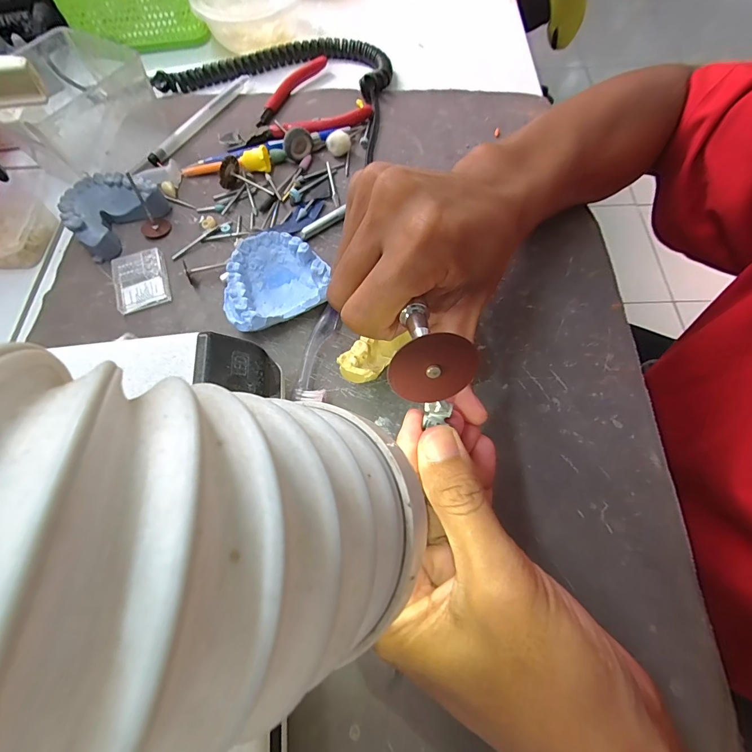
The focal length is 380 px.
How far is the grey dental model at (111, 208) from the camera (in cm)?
27.9
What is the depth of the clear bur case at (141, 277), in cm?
26.4
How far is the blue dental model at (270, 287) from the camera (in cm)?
24.5
